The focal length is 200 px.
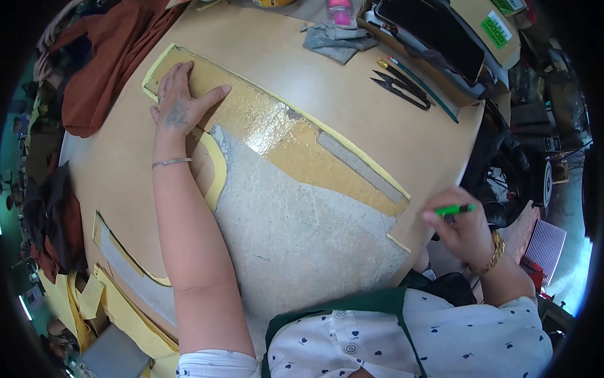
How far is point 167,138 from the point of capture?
0.183 meters

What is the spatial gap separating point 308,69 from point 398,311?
31.8 centimetres

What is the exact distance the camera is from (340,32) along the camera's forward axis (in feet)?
0.672

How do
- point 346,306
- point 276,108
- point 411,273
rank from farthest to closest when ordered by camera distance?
point 411,273
point 276,108
point 346,306

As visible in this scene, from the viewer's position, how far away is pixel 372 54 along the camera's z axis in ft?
0.755

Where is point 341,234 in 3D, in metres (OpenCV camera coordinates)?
(0.053, 0.059, 0.251)

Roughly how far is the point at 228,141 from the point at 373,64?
9.27 inches

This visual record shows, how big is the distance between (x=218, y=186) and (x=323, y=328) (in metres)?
0.224

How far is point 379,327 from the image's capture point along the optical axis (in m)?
0.157

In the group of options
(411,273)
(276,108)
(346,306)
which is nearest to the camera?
(346,306)

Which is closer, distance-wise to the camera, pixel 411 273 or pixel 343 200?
pixel 343 200

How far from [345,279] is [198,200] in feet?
0.743

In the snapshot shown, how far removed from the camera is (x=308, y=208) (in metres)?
0.249

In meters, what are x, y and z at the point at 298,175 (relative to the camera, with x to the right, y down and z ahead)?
(-0.004, -0.016, 0.245)

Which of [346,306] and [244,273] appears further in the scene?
[244,273]

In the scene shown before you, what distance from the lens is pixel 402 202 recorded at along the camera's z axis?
0.246 m

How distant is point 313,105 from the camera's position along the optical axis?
242mm

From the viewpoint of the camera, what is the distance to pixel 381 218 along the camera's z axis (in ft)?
0.815

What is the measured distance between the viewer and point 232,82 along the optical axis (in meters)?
0.230

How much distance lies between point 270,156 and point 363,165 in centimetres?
11.9

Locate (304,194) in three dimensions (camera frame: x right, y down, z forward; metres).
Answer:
(0.003, 0.006, 0.246)

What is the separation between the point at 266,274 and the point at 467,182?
36.7cm
